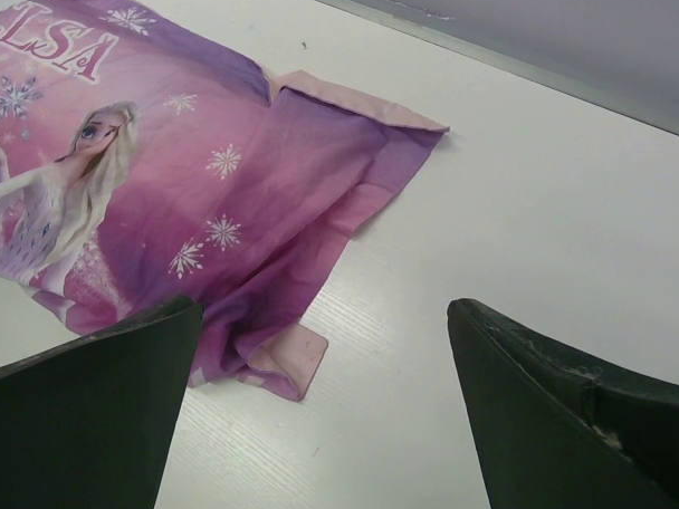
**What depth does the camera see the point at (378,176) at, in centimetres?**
The distance from the camera to the point at (378,176) is 50.4 cm.

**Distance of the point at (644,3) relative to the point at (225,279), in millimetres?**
The vector from the point at (225,279) to the point at (644,3) has a length of 491 mm.

